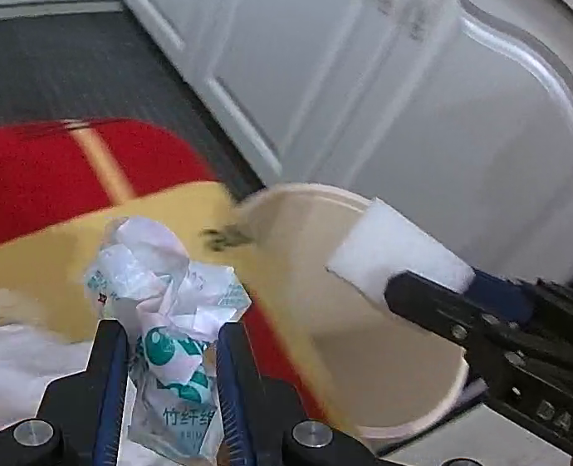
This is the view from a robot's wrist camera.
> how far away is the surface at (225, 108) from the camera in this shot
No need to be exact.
115 cm.
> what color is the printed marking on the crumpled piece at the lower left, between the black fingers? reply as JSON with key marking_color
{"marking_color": "green"}
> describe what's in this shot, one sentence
Black gripper fingers hold a crumpled piece of packaging over a red and yellow surface, with another black gripper holding something white at the right and pale panelled furniture behind.
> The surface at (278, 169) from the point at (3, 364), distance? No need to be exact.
90 cm.
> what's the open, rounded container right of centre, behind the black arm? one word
Bin
